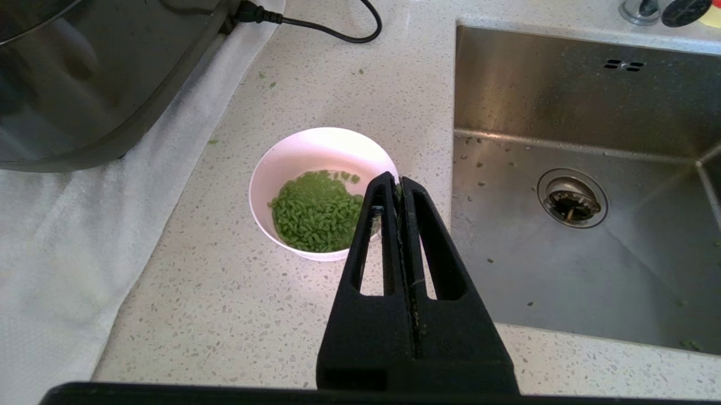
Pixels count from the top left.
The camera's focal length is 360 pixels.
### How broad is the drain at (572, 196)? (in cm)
Approx. 10.5 cm.

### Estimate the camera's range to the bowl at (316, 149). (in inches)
Approx. 12.1 in.

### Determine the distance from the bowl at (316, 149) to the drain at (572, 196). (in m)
Approx. 0.434 m.

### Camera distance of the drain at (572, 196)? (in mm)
Approx. 550 mm.

